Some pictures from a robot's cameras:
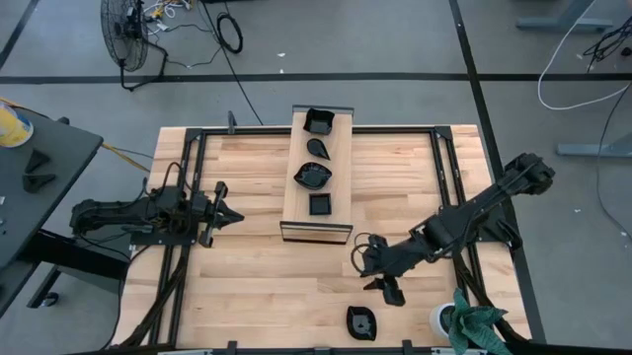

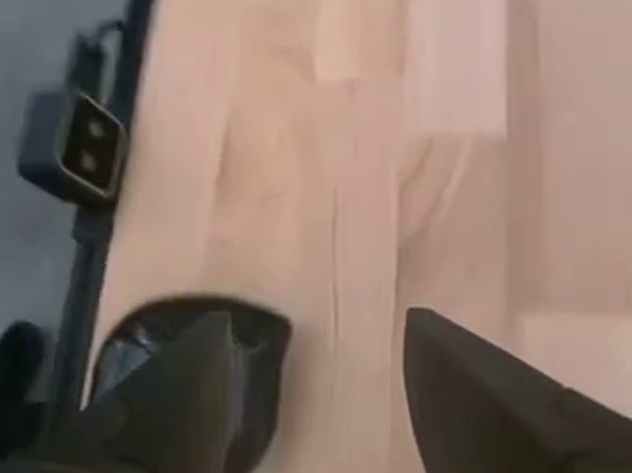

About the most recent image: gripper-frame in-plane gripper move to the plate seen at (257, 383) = left: 0.5 inches; down: 3.5 inches
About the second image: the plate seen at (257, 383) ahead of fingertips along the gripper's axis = 4.6 inches
